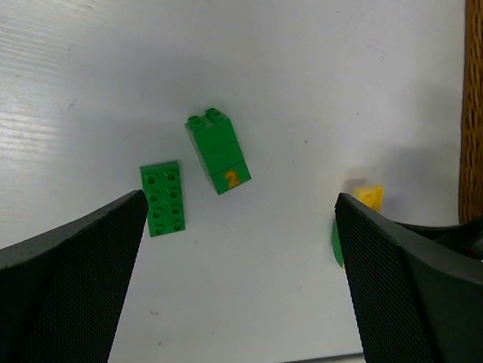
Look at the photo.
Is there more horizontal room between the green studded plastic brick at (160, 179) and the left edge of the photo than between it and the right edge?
No
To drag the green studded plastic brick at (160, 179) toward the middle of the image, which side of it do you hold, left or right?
Right
